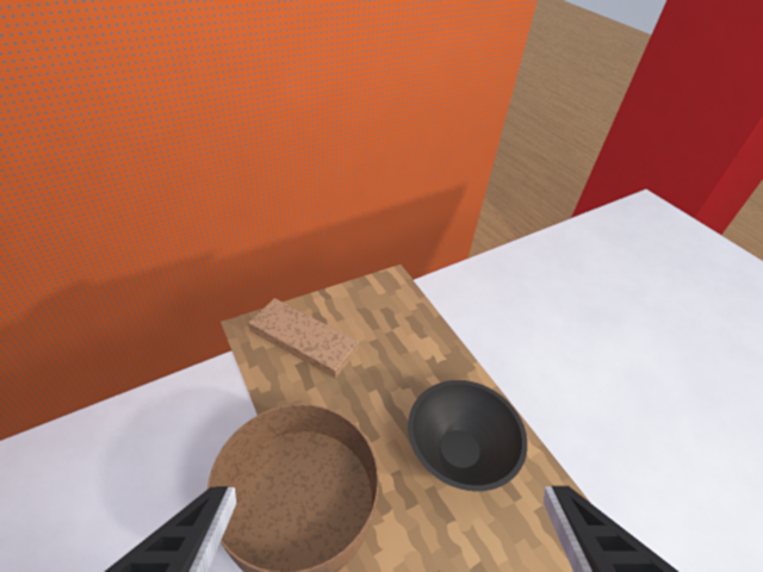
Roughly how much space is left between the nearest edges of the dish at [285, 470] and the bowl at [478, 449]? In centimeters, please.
~3.2cm
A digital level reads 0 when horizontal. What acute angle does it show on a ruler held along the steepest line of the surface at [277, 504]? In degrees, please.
~0 degrees
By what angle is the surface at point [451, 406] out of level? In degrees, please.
~46 degrees
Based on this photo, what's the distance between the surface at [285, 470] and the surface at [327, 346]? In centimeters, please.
~11.9cm
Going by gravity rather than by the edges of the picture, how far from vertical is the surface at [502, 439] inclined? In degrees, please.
~43 degrees
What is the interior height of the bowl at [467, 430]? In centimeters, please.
~3.1cm
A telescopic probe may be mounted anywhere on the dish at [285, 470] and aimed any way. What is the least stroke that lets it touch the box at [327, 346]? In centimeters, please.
~5.5cm
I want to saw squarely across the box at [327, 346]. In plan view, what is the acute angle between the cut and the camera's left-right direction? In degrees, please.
~64 degrees
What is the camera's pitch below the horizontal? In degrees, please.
~45 degrees
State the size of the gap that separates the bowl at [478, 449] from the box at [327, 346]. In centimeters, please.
~8.2cm
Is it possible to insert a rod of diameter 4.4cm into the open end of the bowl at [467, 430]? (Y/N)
Y
